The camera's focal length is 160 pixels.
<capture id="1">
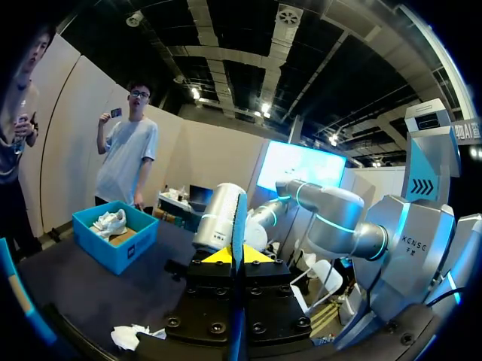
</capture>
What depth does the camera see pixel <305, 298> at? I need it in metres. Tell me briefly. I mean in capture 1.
Approximately 1.56 metres.
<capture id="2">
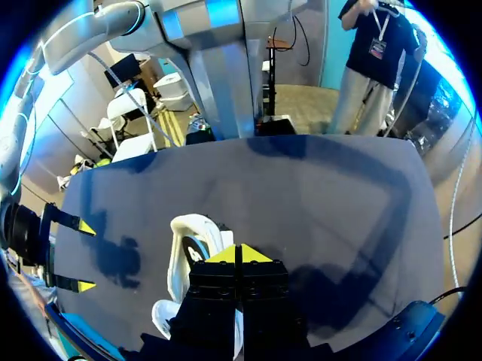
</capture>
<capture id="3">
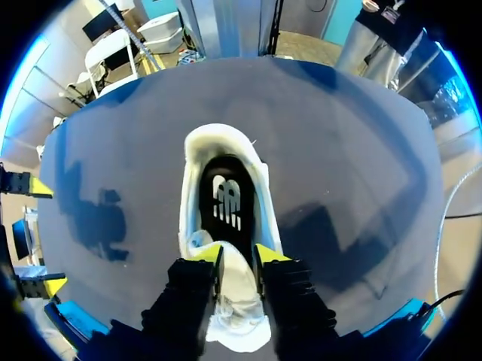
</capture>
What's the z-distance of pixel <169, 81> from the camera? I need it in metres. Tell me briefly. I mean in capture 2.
I'd estimate 1.43 metres.
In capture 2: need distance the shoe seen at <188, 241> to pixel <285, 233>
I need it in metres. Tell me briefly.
Looks like 0.18 metres.
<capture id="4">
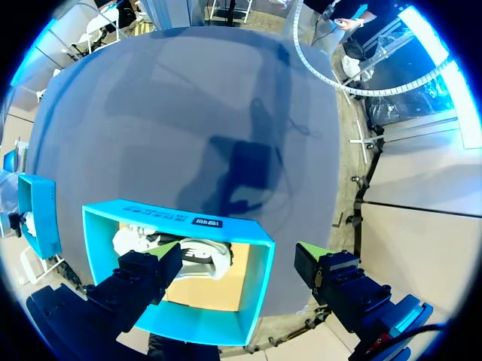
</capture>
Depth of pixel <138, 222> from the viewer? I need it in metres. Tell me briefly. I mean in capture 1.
It's about 0.75 metres away.
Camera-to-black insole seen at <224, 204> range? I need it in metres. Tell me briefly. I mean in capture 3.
I'd say 0.17 metres.
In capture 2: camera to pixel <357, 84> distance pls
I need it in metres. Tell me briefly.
Around 0.65 metres.
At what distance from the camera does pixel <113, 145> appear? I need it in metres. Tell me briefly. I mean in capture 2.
It's 1.50 metres away.
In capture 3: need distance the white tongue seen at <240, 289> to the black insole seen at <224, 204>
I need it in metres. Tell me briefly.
approx 0.09 metres
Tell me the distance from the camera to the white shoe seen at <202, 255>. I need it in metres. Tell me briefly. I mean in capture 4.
0.31 metres.
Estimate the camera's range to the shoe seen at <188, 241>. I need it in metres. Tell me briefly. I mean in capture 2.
Looks like 0.21 metres.
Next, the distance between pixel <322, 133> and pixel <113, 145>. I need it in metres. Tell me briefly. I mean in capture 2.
Estimated: 2.42 metres.
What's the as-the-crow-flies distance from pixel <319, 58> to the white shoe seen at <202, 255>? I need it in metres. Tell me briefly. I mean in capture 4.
I'd say 0.74 metres.
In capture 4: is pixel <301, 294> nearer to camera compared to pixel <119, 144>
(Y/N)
N
